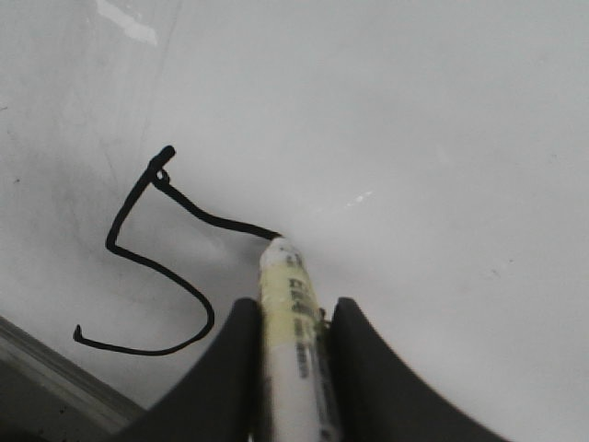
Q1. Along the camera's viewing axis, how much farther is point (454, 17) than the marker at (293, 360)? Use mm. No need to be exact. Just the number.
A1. 66

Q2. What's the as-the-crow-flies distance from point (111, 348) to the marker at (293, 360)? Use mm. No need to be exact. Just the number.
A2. 154

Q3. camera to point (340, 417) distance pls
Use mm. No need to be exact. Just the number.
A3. 67

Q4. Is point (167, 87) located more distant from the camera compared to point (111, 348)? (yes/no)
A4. No.

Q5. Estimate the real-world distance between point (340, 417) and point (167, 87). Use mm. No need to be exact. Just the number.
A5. 146

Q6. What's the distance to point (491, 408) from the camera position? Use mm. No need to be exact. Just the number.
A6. 184

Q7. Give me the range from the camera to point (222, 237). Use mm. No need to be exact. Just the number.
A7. 187

